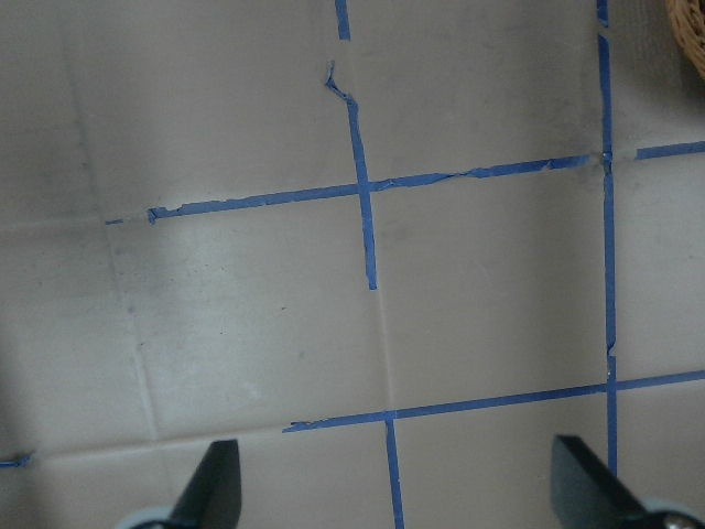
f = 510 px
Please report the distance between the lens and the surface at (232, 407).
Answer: 52.9 centimeters or so.
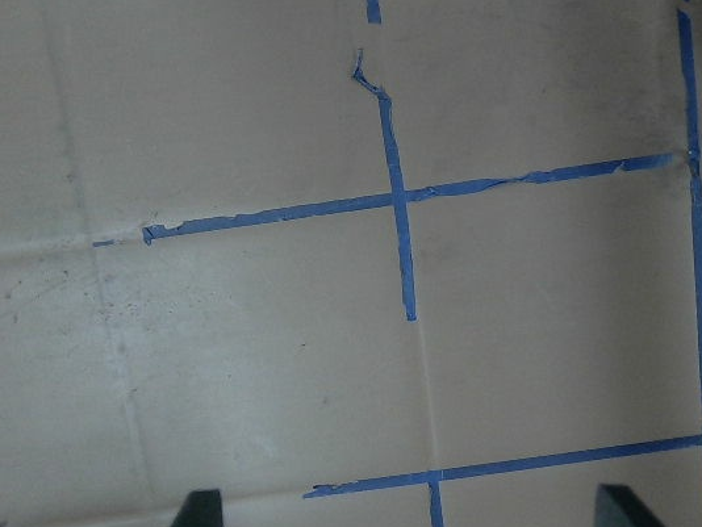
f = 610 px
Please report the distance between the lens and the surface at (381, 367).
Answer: 50.5 centimeters or so.
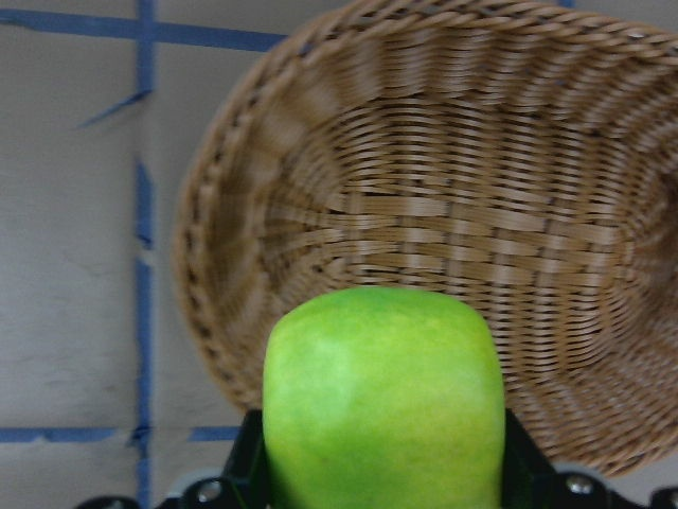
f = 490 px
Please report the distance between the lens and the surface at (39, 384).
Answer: 29.0 centimeters or so.
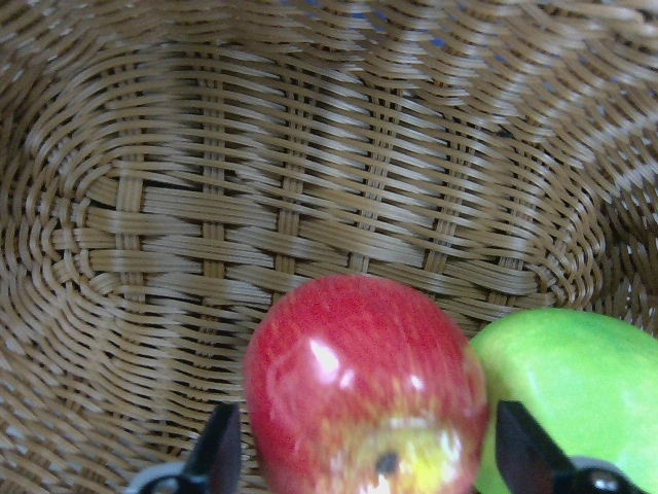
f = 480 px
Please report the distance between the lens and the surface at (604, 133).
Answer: 18.7 centimeters or so.
